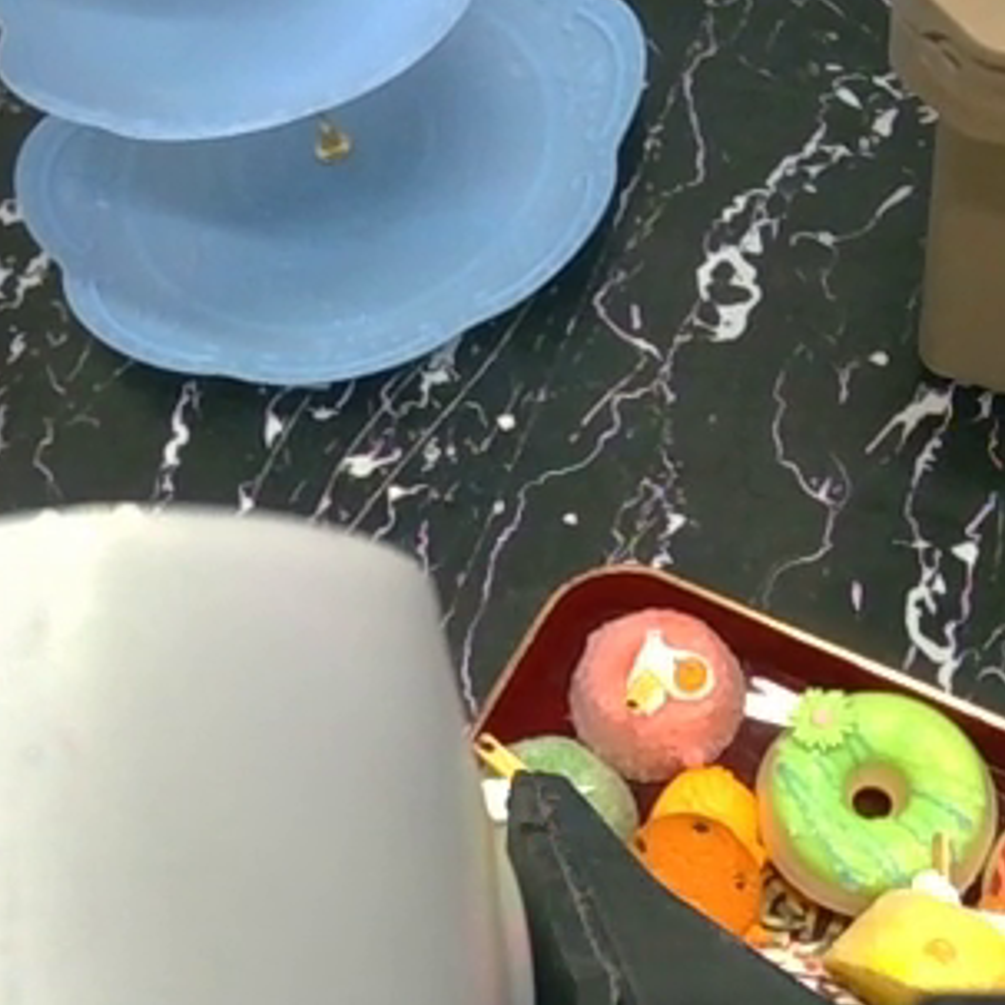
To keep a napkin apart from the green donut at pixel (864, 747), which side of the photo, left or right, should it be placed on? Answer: Left.
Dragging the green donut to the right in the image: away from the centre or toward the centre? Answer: Away from the centre.
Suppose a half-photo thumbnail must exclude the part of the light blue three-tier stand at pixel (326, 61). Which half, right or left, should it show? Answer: Right.
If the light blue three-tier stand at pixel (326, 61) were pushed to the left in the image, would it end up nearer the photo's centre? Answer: No.
